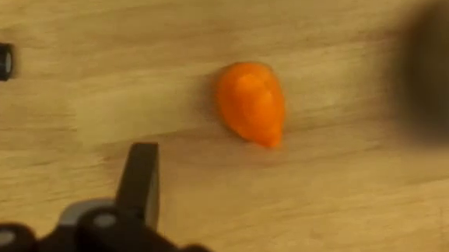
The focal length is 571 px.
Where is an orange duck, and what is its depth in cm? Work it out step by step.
Pixel: (250, 103)
Edge pixels: (248, 62), (248, 141)
Apparent span = 141 - 62 = 79 px
Real span ≈ 4.4 cm
Depth = focal length * real span / apparent span = 571 * 4.4 / 79 = 31.8 cm
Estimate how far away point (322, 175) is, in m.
0.356
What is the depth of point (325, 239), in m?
0.366
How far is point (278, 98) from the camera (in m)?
0.315
